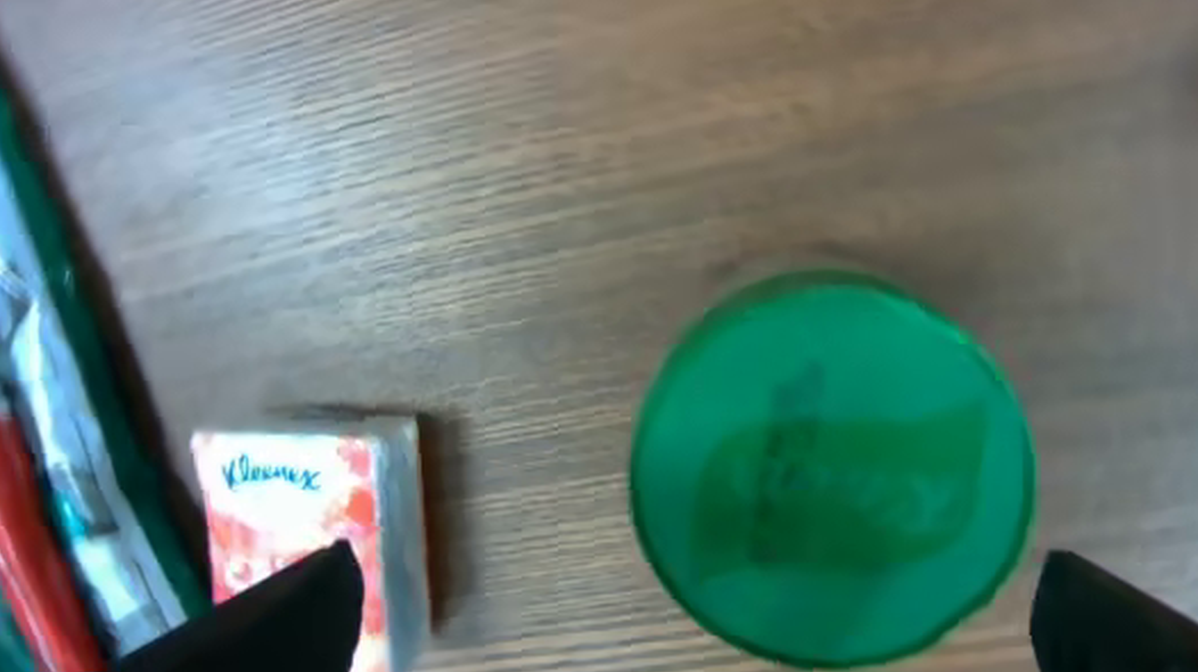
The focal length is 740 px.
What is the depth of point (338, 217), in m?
0.208
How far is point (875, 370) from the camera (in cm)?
11.1
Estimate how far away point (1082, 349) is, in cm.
19.2
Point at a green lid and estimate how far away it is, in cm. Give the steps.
Position in the image: (834, 472)
Edge pixels: (690, 615), (968, 336)
Span in pixels = √((968 - 690)² + (615 - 336)²) = 394 px
Actual span ≈ 6.4 cm
Depth = focal length × actual span / span in pixels = 740 × 6.4 / 394 = 12.0 cm
